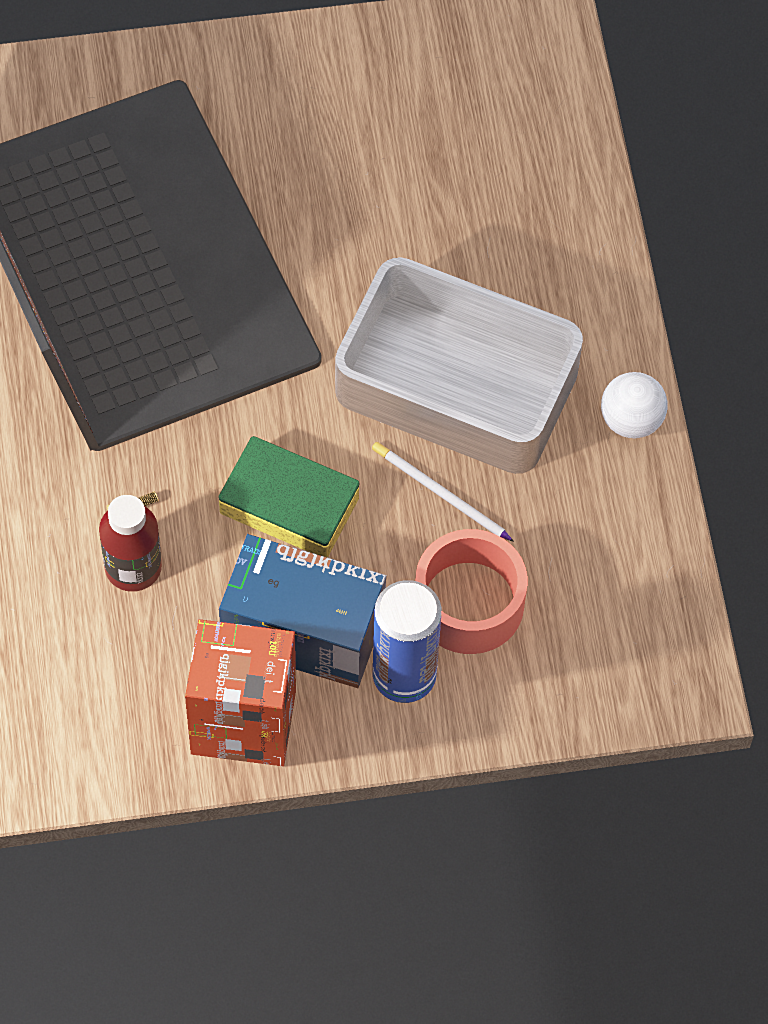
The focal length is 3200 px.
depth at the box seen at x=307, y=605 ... 2.60 m.
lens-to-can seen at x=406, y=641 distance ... 2.53 m.
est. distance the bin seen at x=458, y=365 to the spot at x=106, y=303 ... 0.31 m.
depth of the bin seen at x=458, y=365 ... 2.78 m.
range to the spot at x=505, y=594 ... 2.69 m.
